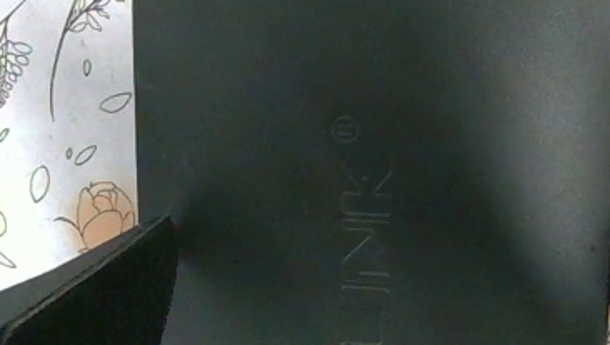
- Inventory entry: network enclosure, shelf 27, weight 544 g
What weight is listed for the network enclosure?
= The listed weight is 544 g.
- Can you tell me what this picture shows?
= A close-up of a large, dark, smooth object with faint raised or engraved lettering, next to a white surface printed with flowers and leaves, with a dark pointed shape at the lower left.
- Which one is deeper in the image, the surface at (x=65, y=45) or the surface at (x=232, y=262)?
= surface at (x=65, y=45)
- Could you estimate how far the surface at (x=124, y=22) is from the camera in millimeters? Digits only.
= 181
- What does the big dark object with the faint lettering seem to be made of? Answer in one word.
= Plastic
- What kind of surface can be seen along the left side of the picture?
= A white surface with floral line drawings
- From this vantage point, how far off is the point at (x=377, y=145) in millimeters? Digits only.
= 142
